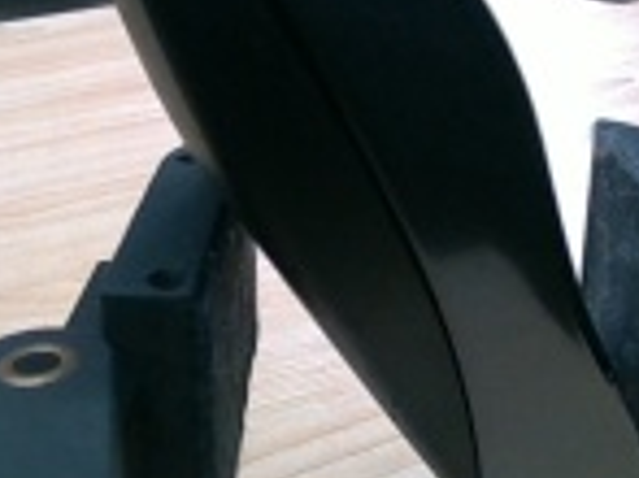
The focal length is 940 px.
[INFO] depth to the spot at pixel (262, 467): 28.5 centimetres
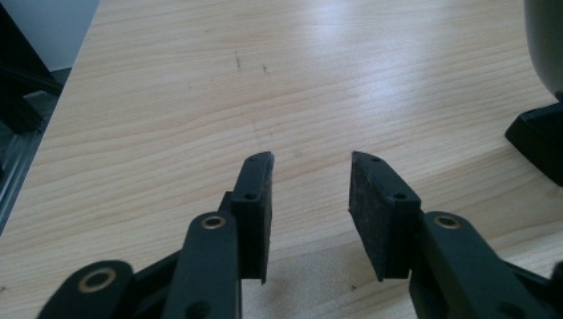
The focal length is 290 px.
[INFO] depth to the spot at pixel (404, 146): 17.2 centimetres
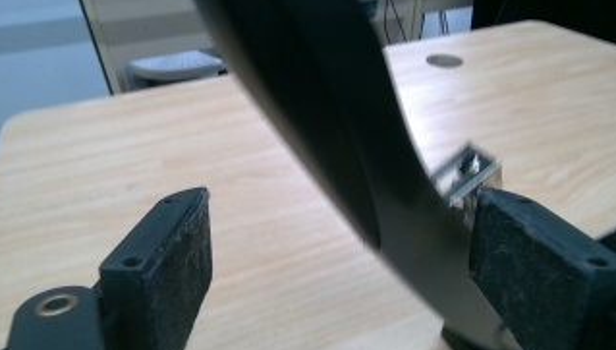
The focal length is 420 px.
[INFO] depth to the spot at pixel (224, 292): 26.6 centimetres
